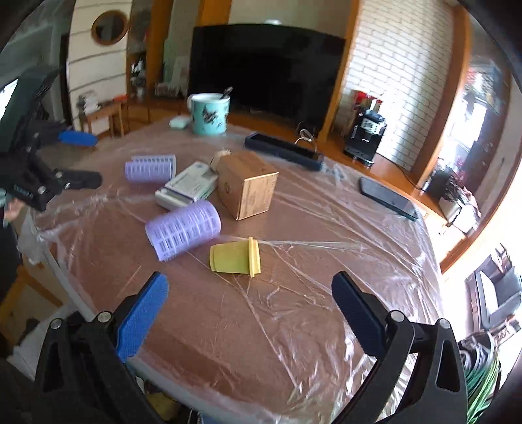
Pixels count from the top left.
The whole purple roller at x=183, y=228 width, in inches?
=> 1.5 in
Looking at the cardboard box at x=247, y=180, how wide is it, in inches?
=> 2.8 in
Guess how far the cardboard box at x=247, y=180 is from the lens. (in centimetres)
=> 19.9 cm
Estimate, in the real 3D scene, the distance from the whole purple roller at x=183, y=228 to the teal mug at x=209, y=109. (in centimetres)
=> 29.4 cm
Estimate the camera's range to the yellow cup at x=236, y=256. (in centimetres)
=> 16.8 cm
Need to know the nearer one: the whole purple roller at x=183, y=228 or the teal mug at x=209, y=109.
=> The whole purple roller
